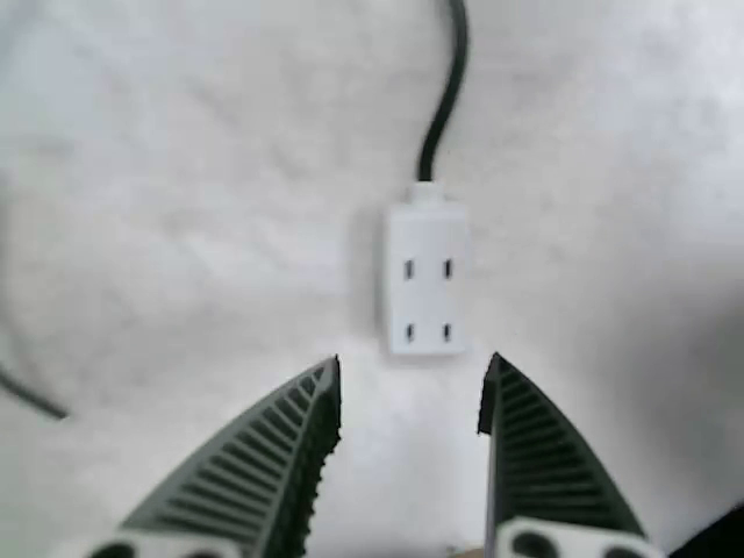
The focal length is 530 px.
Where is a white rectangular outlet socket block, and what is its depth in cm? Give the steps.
Position in the image: (427, 256)
Opposite edges: (385, 267), (470, 270)
Apparent size = √((470 - 385)² + (270 - 267)²) = 85 px
Real size ≈ 2.9 cm
Depth = focal length · real size / apparent size = 530 · 2.9 / 85 = 18.1 cm
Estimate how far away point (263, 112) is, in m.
0.160
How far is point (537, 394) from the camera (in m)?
0.109
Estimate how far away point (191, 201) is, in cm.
17.2
